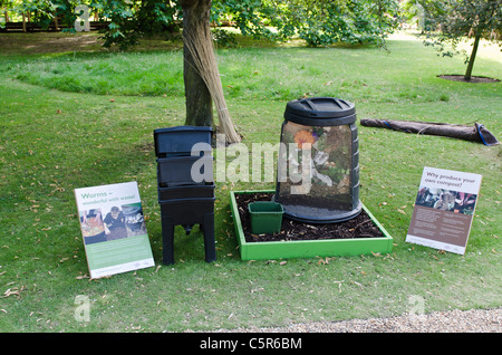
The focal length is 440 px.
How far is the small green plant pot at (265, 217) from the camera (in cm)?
376.4
